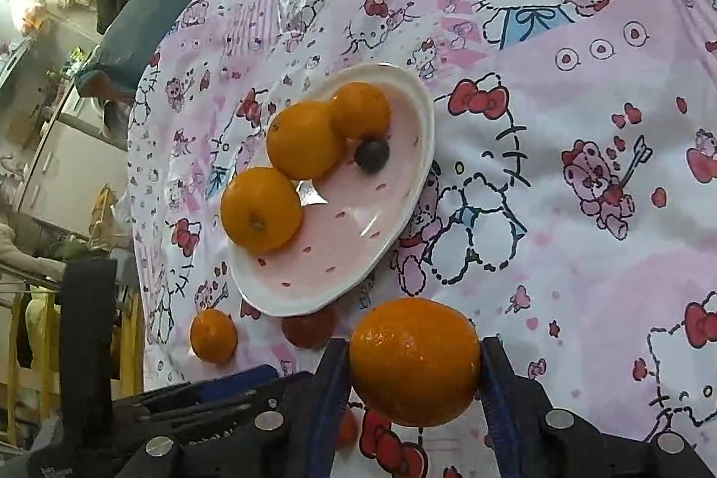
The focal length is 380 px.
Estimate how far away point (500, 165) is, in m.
0.204
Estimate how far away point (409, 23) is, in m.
0.279
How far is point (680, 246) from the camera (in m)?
0.145
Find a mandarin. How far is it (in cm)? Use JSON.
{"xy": [303, 146], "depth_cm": 25.5}
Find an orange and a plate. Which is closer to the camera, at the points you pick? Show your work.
Orange: at (414, 349), depth ~ 10.3 cm
Plate: at (348, 232), depth ~ 25.7 cm
Compare the depths: 10.3 < 25.7
Answer: orange
